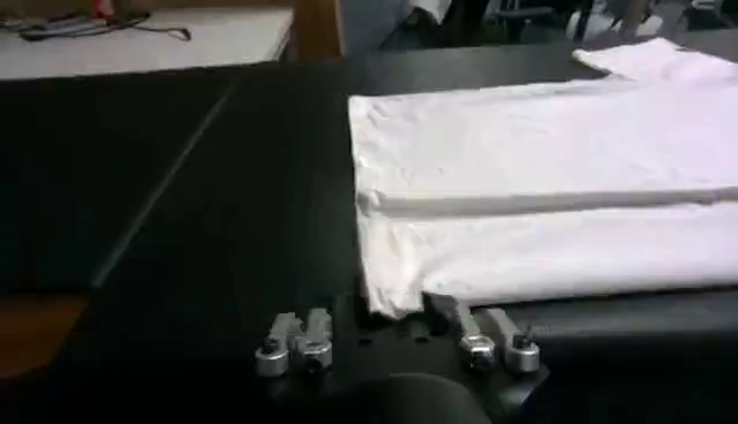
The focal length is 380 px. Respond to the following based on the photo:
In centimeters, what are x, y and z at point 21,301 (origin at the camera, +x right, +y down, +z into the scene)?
(-26.9, 6.9, 29.5)

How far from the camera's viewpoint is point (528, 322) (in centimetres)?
24.6

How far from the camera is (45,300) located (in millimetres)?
295

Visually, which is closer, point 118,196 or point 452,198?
point 452,198

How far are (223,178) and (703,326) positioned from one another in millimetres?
417

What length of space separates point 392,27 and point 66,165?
3923mm

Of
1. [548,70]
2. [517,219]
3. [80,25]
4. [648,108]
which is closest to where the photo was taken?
[517,219]

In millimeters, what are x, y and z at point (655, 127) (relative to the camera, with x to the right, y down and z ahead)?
(320, -94, 418)

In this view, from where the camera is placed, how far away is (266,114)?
525 mm

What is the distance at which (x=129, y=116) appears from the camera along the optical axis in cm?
55.0

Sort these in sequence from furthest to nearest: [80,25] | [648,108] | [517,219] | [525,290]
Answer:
1. [80,25]
2. [648,108]
3. [517,219]
4. [525,290]

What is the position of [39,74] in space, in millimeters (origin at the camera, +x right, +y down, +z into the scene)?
(-665, -281, 770)

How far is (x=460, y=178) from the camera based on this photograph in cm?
36.1

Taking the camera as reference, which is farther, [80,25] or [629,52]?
[80,25]

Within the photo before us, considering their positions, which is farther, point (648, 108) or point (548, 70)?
point (548, 70)

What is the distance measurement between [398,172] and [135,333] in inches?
10.05

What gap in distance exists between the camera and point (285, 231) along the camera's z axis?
1.103 feet

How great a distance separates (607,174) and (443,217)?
16.5cm

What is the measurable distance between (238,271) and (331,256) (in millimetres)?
75

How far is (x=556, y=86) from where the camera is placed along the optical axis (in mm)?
510

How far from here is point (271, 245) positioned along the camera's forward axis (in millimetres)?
323

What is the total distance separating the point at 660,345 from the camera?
0.231 metres

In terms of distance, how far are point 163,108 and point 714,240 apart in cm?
65.4
